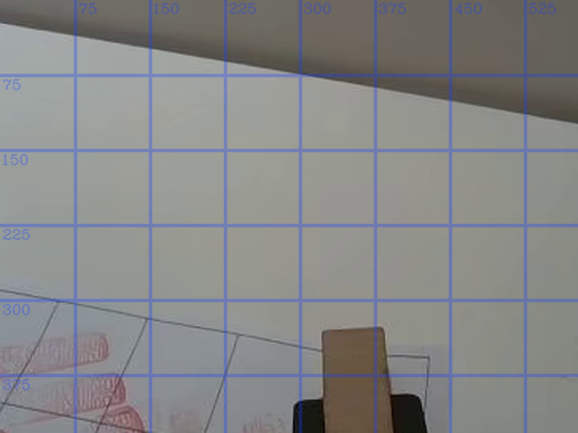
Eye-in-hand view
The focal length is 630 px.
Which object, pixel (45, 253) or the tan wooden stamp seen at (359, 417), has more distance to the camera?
pixel (45, 253)
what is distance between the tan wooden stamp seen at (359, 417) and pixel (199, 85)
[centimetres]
17.5 centimetres
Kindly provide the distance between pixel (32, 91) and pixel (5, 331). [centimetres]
11.9 centimetres
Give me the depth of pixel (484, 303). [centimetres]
21.3 centimetres
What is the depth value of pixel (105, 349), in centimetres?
20.7 centimetres
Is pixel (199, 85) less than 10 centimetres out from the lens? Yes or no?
no
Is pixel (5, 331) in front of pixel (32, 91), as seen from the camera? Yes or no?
yes
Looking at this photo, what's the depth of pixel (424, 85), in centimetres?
31.3 centimetres
